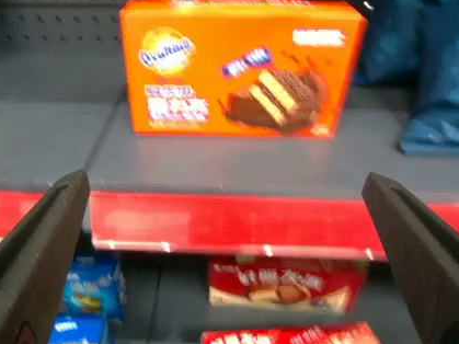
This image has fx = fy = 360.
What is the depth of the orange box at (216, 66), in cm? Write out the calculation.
True size ≈ 18.5 cm
Endpoints: (126, 65), (352, 69)
Apparent size = √((352 - 126)² + (69 - 65)²) = 226 px
Distance = focal length · true size / apparent size = 360 · 18.5 / 226 = 29.5 cm
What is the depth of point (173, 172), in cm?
28.3
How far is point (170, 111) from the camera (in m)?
0.312
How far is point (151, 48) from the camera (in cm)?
27.6
